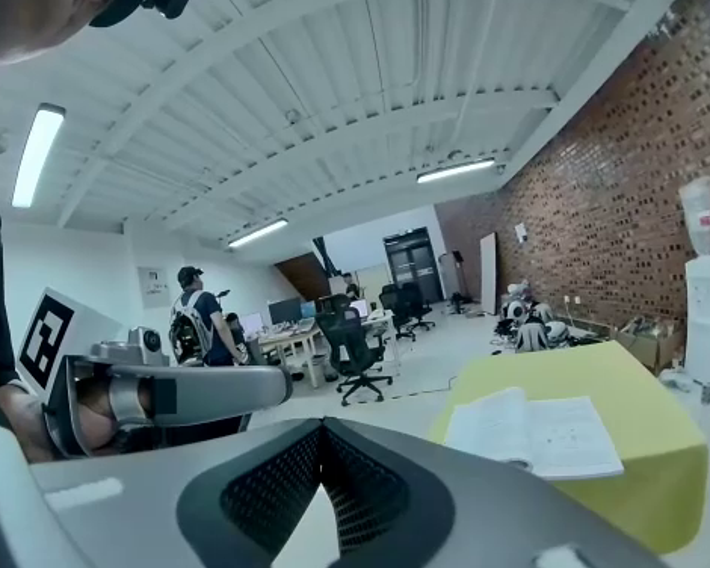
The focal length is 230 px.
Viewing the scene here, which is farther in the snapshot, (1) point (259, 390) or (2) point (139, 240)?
(2) point (139, 240)

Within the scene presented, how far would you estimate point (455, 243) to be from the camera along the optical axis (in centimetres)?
598.8

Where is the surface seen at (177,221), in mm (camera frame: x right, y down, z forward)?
(-2640, -1021, 2836)

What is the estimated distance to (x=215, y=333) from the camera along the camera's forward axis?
1.614 meters

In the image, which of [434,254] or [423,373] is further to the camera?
[434,254]

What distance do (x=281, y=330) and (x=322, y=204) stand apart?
2360mm

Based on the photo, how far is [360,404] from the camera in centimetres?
218.7

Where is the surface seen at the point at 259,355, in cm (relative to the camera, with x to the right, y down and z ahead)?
(-117.6, 87.8, 256.4)

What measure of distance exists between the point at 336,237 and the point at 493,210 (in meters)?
3.548

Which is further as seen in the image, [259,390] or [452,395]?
[452,395]

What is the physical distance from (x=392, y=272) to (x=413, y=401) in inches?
153.16

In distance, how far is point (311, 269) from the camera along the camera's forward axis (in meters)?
5.002

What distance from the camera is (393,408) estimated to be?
1.972m

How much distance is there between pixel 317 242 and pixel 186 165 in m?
3.198

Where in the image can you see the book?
(541, 434)

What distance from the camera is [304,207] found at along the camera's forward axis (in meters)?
4.128

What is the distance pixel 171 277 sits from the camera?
9.294 feet

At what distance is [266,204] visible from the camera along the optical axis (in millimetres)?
3667
